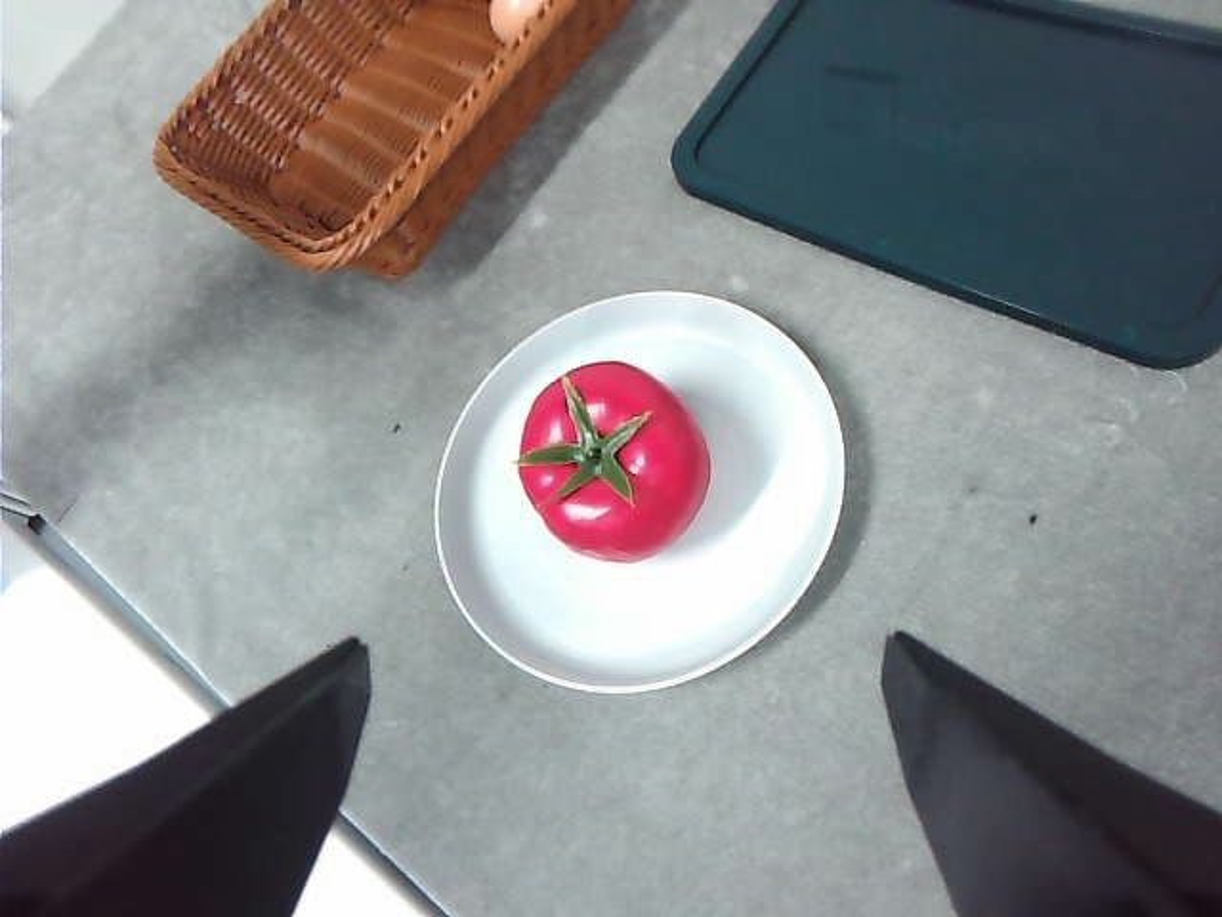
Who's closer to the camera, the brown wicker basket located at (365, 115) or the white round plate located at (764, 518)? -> The white round plate.
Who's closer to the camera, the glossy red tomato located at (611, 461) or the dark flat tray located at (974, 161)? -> The glossy red tomato.
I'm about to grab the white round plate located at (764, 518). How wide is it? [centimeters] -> 18 cm.
